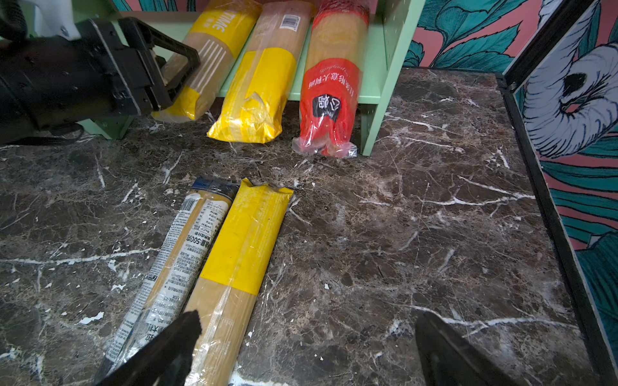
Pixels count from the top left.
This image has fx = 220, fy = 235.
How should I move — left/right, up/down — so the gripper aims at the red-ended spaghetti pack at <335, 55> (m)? right 0.039m and up 0.115m
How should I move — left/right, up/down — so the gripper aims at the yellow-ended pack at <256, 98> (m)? left 0.051m and up 0.073m
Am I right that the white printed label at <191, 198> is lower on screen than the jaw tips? no
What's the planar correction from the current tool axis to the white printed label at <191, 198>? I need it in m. left 0.175m and down 0.064m
